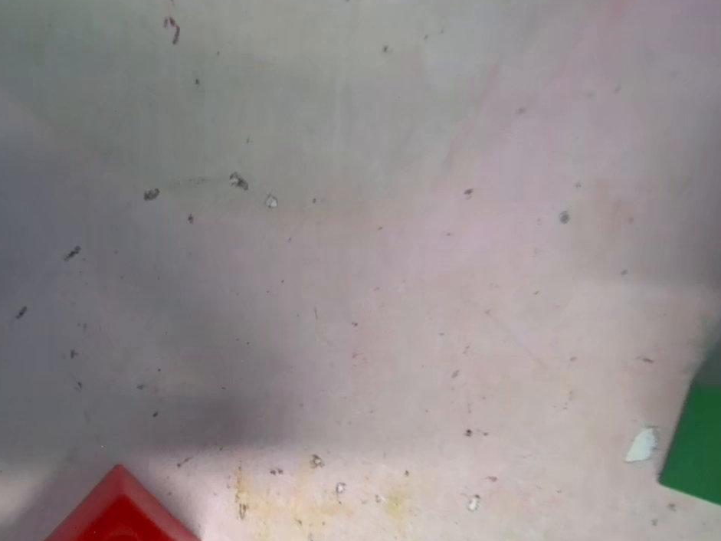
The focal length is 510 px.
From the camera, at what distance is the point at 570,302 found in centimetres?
17.2

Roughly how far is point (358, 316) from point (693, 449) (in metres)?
0.115

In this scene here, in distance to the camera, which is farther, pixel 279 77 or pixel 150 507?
pixel 279 77

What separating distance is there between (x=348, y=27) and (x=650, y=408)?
0.461ft

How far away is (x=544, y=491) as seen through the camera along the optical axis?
0.169 meters

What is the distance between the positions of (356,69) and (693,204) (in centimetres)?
11.1

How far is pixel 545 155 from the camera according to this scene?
0.547 ft

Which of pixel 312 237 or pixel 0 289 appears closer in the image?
pixel 0 289

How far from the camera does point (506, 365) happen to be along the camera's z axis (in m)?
0.162

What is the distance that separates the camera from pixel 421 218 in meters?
0.150

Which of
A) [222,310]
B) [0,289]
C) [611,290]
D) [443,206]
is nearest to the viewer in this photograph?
[0,289]

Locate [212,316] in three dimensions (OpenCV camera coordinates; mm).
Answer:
(-36, 10, 124)

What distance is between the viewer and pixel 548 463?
170 millimetres

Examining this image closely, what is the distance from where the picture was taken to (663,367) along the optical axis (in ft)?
0.618

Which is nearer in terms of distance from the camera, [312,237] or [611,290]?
[312,237]

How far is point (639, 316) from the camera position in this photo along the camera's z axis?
0.183 m

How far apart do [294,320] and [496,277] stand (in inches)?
2.35

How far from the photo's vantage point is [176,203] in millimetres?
120

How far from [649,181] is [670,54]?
3.2 cm

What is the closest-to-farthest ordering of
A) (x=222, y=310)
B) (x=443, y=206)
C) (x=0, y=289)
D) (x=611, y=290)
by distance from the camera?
(x=0, y=289) → (x=222, y=310) → (x=443, y=206) → (x=611, y=290)

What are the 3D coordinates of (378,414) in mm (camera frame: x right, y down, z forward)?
(4, 37, 144)

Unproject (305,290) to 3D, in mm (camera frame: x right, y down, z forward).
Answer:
(-15, 5, 135)

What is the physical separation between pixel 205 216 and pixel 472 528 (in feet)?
0.377
